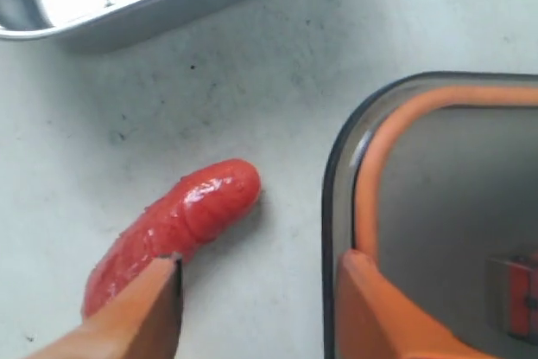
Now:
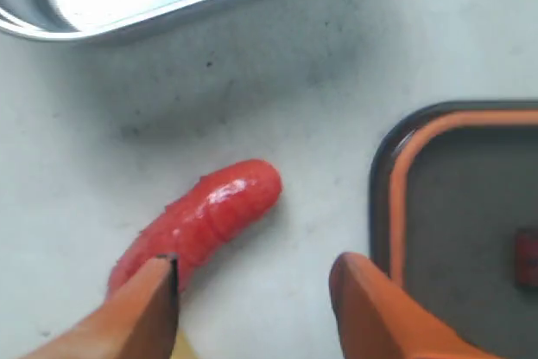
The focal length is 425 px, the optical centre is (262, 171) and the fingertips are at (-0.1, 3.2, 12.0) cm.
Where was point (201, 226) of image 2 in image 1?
[175, 225]
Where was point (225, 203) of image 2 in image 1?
[200, 202]
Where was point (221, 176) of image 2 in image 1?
[199, 175]
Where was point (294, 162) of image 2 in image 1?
[278, 163]
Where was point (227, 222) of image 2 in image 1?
[201, 222]
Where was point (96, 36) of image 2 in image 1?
[68, 30]
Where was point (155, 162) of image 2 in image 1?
[139, 165]
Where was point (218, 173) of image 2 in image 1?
[197, 173]
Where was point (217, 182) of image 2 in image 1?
[194, 181]
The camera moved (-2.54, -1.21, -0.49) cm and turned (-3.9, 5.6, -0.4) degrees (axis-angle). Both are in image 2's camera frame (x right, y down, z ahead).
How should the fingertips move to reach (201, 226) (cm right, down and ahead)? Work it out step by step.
Match in image 1: (175, 225)
Lens distortion: small
Without the rotation = (175, 225) rotated by (3.9, -5.6, 0.4) degrees = (131, 196)
Parallax in x = 131 - 201 = -70 px
Pixels from centre = 131 - 262 = -131 px
Depth = (focal length * move right - pixels from centre * move ahead) / parallax = (425 * (-2.54) - (-131) * (-0.49)) / (-70) = (-1079.5 - 64.19) / (-70) = -1143.69 / (-70) = 16.3 cm
Right of the camera = (x - centre x) * depth / focal length = (201 - 262) * 16.3 / 425 = -2.3 cm
Down from the camera = (y - centre y) * depth / focal length = (226 - 171) * 16.3 / 425 = 2.1 cm
Offset = (right, down, depth) - fingertips = (-2.3, 2.1, 16.3) - (-0.1, 3.2, 12.0) = (-2.2, -1.1, 4.3) cm
Between the fingers? no
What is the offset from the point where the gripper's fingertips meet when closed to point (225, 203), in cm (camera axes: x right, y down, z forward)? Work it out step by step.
Match in image 1: (200, 202)
Lens distortion: small
Without the rotation = (200, 202) rotated by (3.9, -5.6, 0.4) degrees = (157, 173)
Parallax in x = 157 - 225 = -68 px
Pixels from centre = 157 - 262 = -105 px
Depth = (focal length * move right - pixels from centre * move ahead) / parallax = (425 * (-2.54) - (-105) * (-0.49)) / (-68) = (-1079.5 - 51.45) / (-68) = -1130.95 / (-68) = 16.6 cm
Right of the camera = (x - centre x) * depth / focal length = (225 - 262) * 16.6 / 425 = -1.4 cm
Down from the camera = (y - centre y) * depth / focal length = (203 - 171) * 16.6 / 425 = 1.2 cm
Offset = (right, down, depth) - fingertips = (-1.4, 1.2, 16.6) - (-0.1, 3.2, 12.0) = (-1.3, -2.0, 4.6) cm
Between the fingers? no
